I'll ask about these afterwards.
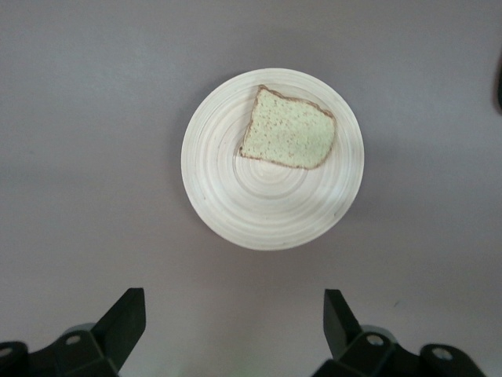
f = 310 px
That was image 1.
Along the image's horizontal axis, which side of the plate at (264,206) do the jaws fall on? left
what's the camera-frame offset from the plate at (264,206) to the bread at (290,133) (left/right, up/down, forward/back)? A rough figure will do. right 4 centimetres; up 12 centimetres; back 6 centimetres
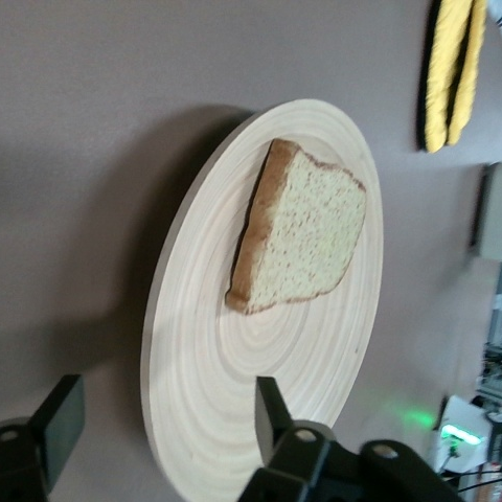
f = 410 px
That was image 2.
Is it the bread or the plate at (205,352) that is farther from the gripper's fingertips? the bread
